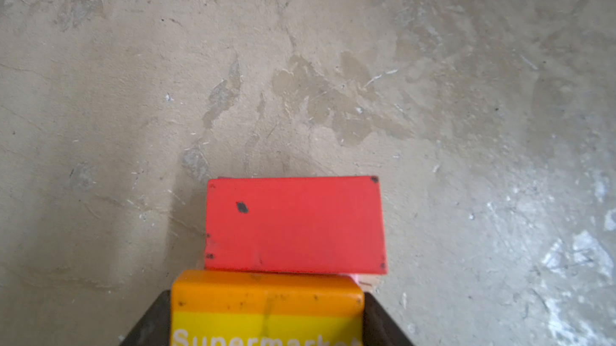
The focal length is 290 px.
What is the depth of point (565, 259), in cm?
11.8
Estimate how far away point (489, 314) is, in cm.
11.8
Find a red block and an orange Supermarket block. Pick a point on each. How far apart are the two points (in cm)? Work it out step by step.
Red block: pixel (294, 225), depth ≈ 9.6 cm
Orange Supermarket block: pixel (266, 333), depth ≈ 8.4 cm
Difference in the image plane ≈ 2.8 cm
Depth difference = 9.6 - 8.4 = 1.2 cm
Distance = √(difference in the image plane² + depth difference²) = √(2.8² + 1.2²) = 3.0 cm
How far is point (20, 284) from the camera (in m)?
0.16
